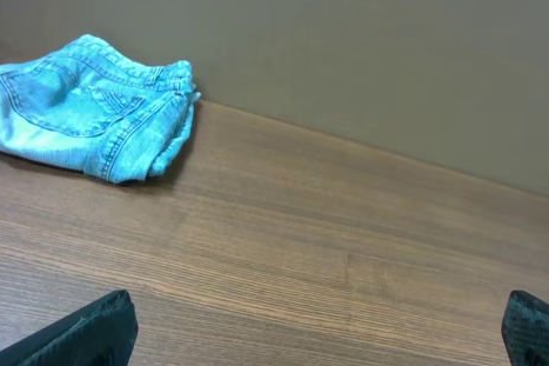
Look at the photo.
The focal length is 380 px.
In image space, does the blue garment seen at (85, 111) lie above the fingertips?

Yes.

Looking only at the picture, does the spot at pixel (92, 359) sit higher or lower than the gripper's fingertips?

In the picture, the spot at pixel (92, 359) appears lower than the gripper's fingertips.

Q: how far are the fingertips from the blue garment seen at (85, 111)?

About 430 mm straight-line.

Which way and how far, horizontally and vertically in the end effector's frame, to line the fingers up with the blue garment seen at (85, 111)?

It's 263 mm left and 49 mm down in the gripper's frame.

